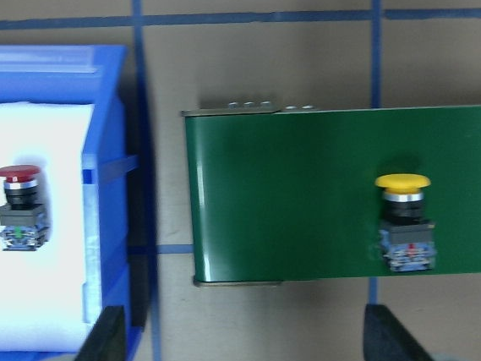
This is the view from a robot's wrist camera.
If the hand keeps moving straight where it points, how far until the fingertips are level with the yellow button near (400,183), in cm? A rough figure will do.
roughly 18 centimetres

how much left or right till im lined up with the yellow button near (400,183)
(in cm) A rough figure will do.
right 14 centimetres

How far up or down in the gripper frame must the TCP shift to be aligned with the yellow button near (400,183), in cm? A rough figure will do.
up 3 centimetres

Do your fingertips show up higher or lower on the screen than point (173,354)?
higher

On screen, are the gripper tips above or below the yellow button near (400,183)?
below

